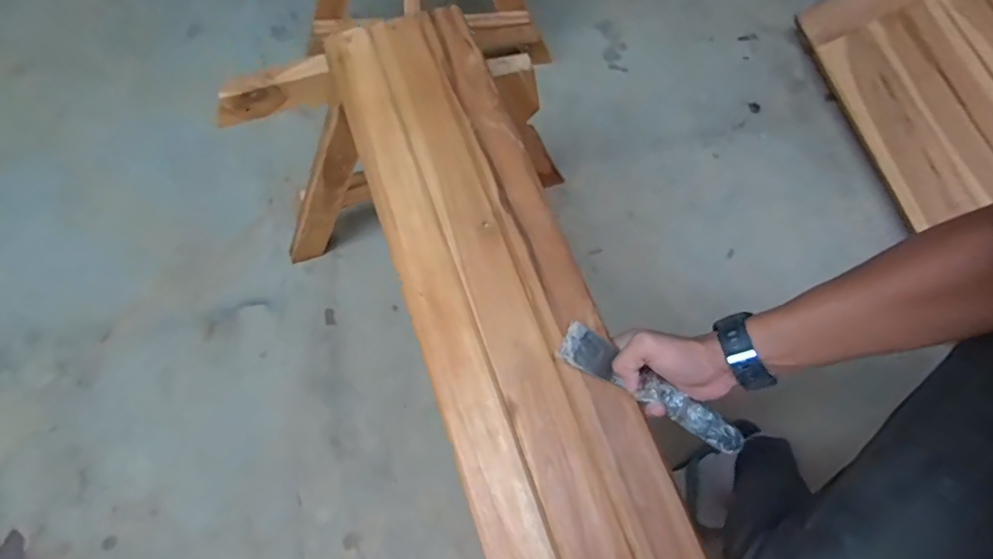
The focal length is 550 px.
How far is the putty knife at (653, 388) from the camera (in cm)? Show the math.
Edge pixels: (564, 337), (738, 452)
Actual size across the view ≈ 19.7 cm
Apparent size = √((738 − 564)² + (452 − 337)²) = 209 px
Depth = focal length × actual size ÷ apparent size = 550 × 19.7 ÷ 209 = 51.8 cm
